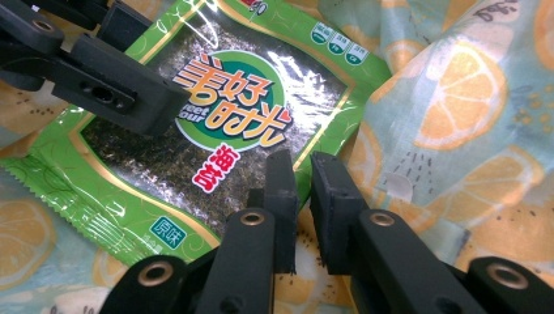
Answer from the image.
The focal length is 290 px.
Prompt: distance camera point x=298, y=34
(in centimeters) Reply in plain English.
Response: In camera coordinates, point x=298, y=34 has a depth of 13.7 centimeters.

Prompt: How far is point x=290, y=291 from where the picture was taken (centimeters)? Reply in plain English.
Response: Seen from the camera, point x=290, y=291 lies at a depth of 10.9 centimeters.

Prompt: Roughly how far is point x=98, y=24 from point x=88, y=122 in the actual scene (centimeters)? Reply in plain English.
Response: The straight-line distance between point x=98, y=24 and point x=88, y=122 is 5.3 centimeters.

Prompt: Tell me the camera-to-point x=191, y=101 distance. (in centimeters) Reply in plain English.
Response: Point x=191, y=101 has a depth from the camera of 12.9 centimeters.

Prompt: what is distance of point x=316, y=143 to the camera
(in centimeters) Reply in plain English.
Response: In this image, the depth of point x=316, y=143 is roughly 11.8 centimeters.

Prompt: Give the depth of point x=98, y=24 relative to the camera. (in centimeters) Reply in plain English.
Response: The distance between the lens and point x=98, y=24 is 13.9 centimeters.

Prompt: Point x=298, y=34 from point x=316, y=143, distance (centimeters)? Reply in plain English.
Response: A string stretched from point x=298, y=34 to point x=316, y=143 would measure 5.7 centimeters.

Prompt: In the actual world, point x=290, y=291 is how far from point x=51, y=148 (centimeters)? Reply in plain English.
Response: In the real scene, point x=290, y=291 and point x=51, y=148 are separated by 11.4 centimeters, point to point.

